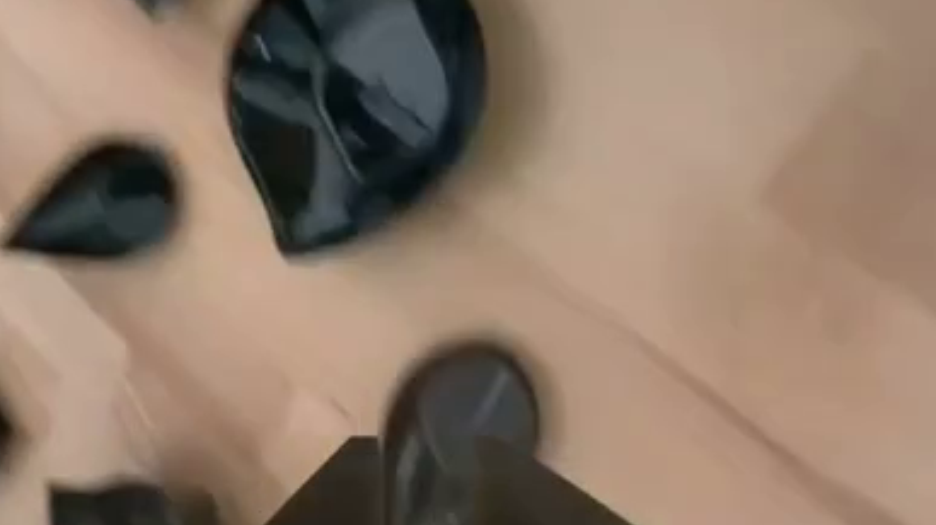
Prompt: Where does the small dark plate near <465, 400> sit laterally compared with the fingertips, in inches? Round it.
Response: Right 1 in

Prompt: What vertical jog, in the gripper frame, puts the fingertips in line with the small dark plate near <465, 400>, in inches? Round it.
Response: Down 2 in

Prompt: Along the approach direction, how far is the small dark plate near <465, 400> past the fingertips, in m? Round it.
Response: 0.13 m

